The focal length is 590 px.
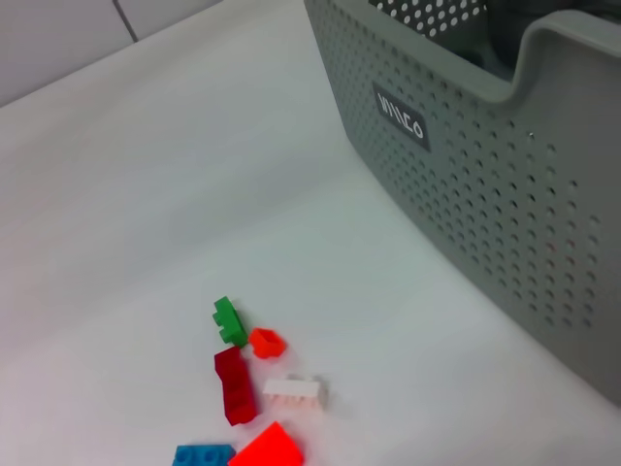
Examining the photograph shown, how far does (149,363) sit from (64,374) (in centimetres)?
6.3

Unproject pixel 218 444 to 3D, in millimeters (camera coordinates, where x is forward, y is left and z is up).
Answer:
(308, 51, -108)

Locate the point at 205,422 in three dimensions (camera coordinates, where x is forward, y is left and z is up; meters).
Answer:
(0.328, 0.062, -0.103)

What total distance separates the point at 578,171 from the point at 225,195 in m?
0.319

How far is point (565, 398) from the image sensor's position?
0.279m

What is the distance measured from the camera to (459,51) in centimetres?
48.1

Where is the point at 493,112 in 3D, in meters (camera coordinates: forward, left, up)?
(0.215, -0.064, 0.045)

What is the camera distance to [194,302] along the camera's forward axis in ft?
1.302

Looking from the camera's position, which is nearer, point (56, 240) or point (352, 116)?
point (352, 116)

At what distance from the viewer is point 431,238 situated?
0.355 metres

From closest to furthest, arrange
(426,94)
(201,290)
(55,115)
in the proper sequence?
(426,94) < (201,290) < (55,115)

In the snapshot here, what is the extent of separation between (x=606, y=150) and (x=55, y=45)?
0.693 meters

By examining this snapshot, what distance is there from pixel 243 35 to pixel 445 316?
462mm

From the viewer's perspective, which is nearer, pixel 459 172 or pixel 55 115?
pixel 459 172

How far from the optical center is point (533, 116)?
196mm

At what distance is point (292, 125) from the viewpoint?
1.675 ft

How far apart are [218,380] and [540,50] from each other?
0.255 metres

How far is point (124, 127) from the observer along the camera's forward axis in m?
0.599

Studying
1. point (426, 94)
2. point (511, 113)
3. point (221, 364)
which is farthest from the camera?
point (221, 364)

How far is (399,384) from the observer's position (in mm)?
309

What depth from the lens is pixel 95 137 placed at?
60.2cm

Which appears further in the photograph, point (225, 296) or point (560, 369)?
point (225, 296)

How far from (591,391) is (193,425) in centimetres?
20.6
